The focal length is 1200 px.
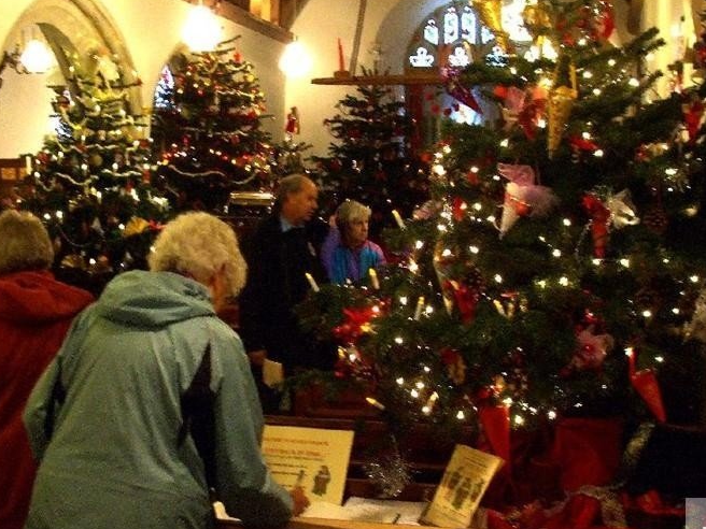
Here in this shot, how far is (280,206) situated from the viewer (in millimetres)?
5064

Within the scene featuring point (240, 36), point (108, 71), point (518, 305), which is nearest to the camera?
point (518, 305)

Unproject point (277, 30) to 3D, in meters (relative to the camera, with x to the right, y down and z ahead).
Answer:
(-0.98, -3.02, 15.30)

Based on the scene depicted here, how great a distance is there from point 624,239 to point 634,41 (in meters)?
0.73

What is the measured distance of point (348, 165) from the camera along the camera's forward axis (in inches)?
530

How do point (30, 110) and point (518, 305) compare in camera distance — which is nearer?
point (518, 305)

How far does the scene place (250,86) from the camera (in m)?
11.3

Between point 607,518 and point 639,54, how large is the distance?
143cm

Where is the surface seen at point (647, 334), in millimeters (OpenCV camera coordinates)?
(843, 201, 3480)

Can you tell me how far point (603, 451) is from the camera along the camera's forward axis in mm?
3308

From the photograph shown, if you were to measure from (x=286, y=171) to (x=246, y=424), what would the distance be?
979cm

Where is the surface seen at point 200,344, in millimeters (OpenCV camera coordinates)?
(-309, 163, 2422)

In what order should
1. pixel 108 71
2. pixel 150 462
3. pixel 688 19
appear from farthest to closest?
pixel 108 71, pixel 688 19, pixel 150 462

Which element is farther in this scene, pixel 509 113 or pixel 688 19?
pixel 688 19

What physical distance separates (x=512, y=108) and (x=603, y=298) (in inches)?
25.6

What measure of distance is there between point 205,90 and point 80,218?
117 inches

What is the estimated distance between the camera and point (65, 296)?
303cm

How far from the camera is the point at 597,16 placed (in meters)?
3.78

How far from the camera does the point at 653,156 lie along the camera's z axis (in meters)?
3.52

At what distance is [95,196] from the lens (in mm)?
8264

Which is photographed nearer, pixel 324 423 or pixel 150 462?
pixel 150 462

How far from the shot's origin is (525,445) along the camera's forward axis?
11.1ft

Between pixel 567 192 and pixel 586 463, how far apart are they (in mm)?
791
